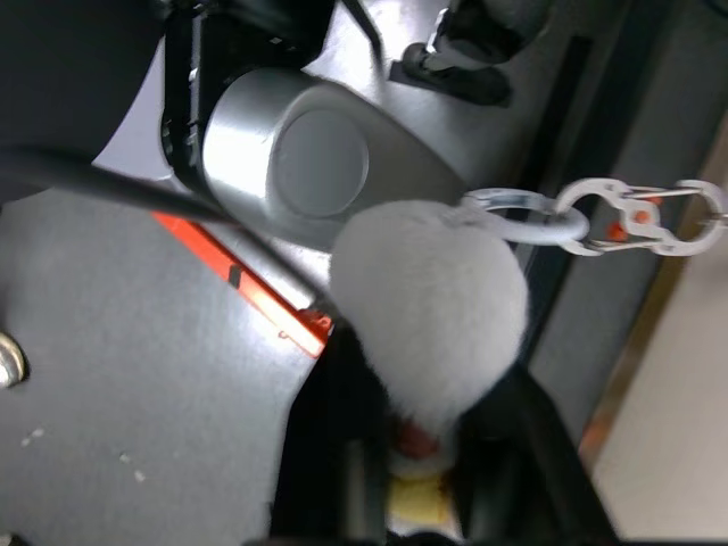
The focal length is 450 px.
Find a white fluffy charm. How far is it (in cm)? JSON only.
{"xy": [430, 290], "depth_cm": 6.3}
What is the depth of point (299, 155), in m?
0.216
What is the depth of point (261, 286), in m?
0.837
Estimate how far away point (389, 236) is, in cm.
7.1
